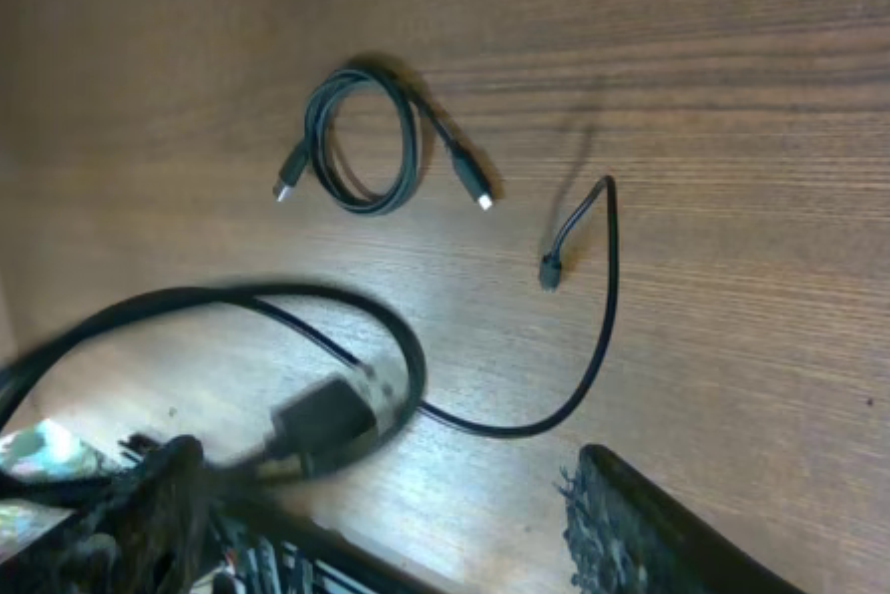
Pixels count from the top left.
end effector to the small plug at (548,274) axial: 8.6 inches
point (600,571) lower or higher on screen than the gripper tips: lower
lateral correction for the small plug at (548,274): right
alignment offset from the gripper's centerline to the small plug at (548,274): right: 3.0 inches; down: 3.2 inches
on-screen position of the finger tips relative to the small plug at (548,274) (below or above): below
